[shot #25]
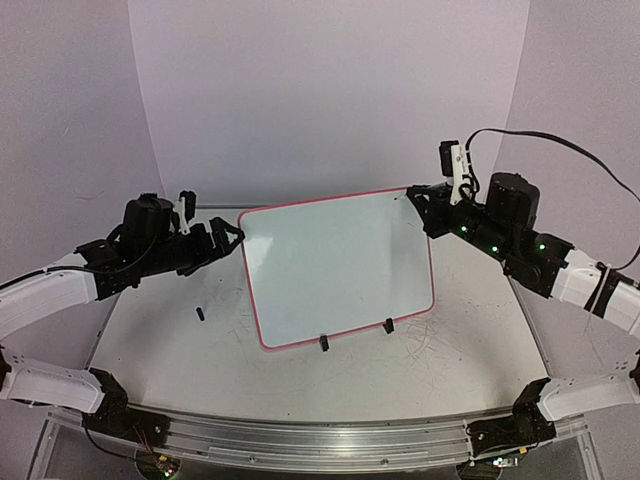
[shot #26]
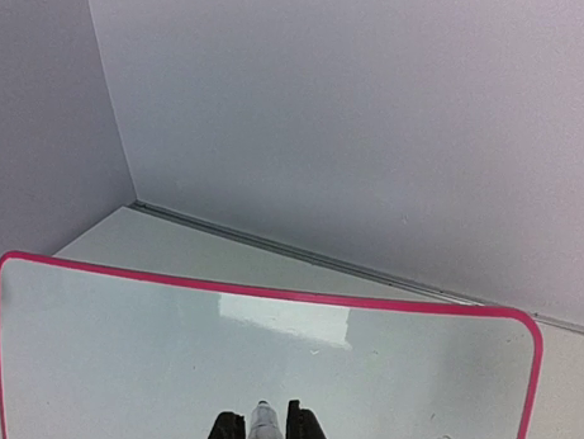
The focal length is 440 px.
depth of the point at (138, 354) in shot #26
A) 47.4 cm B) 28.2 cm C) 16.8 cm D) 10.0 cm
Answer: B
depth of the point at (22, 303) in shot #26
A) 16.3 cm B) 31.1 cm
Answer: B
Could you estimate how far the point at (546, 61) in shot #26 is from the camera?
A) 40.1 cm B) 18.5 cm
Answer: A
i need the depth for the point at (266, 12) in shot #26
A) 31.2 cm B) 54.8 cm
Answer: B
